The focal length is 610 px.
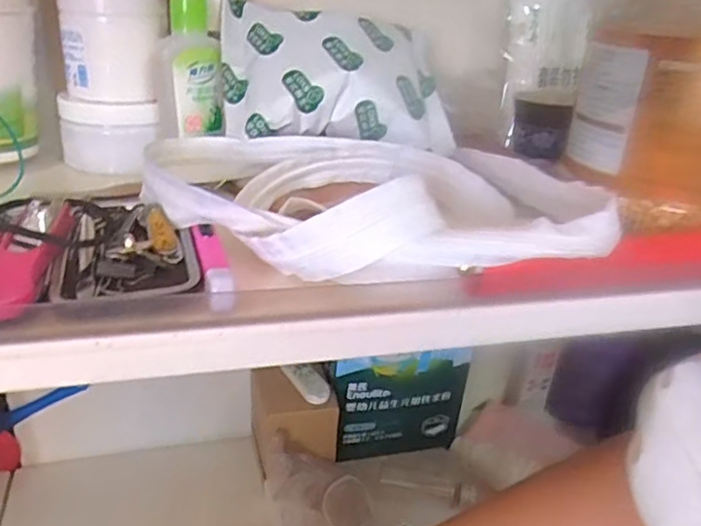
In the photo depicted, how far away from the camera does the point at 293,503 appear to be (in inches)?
21.36

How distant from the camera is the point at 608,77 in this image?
1.091 ft

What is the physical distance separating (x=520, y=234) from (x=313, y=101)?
177mm

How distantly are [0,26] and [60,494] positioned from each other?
15.14 inches

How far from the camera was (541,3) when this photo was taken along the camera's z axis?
483 mm

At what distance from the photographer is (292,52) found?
0.381 m

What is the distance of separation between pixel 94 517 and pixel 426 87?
444mm

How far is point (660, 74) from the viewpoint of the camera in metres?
0.305

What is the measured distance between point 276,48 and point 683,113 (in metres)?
0.233

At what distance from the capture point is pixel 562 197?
328mm

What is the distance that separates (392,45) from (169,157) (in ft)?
0.556

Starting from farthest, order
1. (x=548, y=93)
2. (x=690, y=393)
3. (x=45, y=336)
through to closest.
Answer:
(x=548, y=93)
(x=690, y=393)
(x=45, y=336)

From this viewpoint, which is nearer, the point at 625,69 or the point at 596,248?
the point at 596,248

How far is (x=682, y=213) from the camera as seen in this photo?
0.324m

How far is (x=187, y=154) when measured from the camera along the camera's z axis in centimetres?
35.9

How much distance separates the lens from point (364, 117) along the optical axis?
0.388 m

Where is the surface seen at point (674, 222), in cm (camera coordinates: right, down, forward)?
(16.8, -2.1, 32.5)

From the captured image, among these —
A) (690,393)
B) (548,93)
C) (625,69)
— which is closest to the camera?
(690,393)

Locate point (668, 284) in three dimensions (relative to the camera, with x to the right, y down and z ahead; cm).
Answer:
(15.0, 1.0, 29.7)

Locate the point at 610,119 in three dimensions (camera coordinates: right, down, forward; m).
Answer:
(0.140, -0.078, 0.336)

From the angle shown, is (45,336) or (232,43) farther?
(232,43)

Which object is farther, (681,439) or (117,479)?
(117,479)

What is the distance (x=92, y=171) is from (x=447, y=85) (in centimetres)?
30.4
